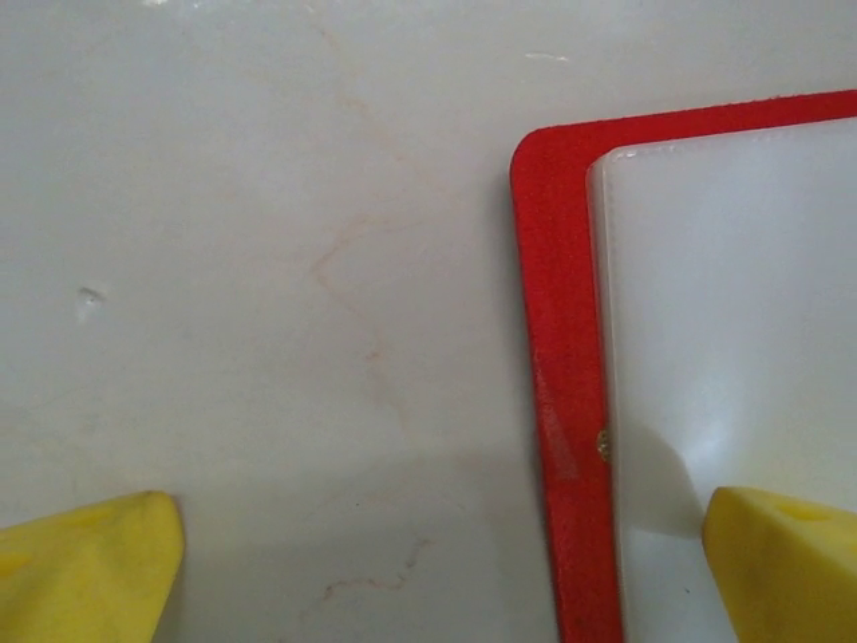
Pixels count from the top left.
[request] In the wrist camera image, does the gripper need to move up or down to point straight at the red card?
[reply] Direction: up.
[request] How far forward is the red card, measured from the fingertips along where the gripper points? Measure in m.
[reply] The red card is 0.023 m ahead.
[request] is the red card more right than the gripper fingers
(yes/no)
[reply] Yes.
